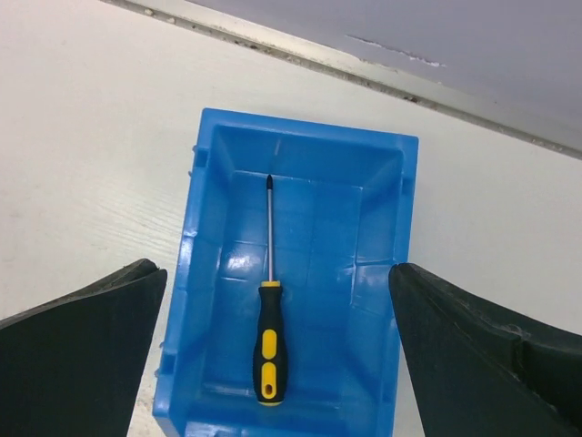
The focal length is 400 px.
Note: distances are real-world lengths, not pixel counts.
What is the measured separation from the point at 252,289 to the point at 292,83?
0.206 meters

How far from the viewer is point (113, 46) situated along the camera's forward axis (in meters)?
0.389

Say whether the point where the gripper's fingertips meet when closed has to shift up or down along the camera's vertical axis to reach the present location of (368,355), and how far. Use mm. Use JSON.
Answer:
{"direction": "down", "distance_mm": 83}

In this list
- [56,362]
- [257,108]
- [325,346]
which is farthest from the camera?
[257,108]

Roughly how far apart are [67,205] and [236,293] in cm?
18.0

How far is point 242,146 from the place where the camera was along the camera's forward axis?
30.5 cm

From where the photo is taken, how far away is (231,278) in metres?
0.362

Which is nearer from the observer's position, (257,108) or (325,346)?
(325,346)

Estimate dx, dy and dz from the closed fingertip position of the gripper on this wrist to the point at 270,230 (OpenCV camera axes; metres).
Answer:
(-0.013, -0.007, 0.217)

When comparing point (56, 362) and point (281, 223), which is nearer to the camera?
point (56, 362)

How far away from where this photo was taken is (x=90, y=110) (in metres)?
0.379

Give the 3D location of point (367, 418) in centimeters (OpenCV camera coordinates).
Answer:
(5.3, 13.8, 27.2)

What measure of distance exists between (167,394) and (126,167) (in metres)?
0.220

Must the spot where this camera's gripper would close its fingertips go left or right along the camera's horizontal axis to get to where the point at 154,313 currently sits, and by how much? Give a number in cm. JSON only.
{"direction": "left", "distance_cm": 4.3}

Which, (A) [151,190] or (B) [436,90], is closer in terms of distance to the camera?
(A) [151,190]

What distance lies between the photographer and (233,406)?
1.076ft

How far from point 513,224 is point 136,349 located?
0.375 m

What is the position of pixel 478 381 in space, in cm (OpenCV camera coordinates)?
(4.0, 3.5, 8.5)

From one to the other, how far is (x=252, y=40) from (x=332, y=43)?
8.2 centimetres

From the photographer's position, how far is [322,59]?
401 millimetres

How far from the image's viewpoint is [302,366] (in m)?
0.355

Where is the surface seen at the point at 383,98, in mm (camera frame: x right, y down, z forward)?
(92, -120, 397)

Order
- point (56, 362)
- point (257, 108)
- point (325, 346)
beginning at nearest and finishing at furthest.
point (56, 362) < point (325, 346) < point (257, 108)

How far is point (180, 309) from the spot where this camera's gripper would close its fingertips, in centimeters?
12.8

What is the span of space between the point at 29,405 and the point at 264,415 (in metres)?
0.281

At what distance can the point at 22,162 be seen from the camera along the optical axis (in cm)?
36.7

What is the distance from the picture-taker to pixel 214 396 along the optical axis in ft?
1.118
